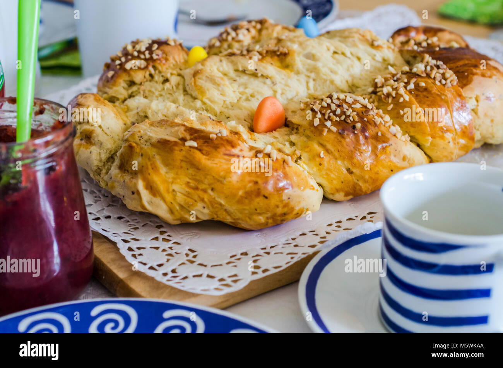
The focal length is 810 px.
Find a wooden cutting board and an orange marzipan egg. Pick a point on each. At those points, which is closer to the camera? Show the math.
Wooden cutting board: at (154, 288), depth ≈ 52.0 cm
Orange marzipan egg: at (268, 115), depth ≈ 59.9 cm
Comparison: 52.0 < 59.9
Answer: wooden cutting board
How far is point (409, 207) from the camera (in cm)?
47.4
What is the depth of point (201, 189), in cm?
55.0
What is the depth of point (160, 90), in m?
0.651
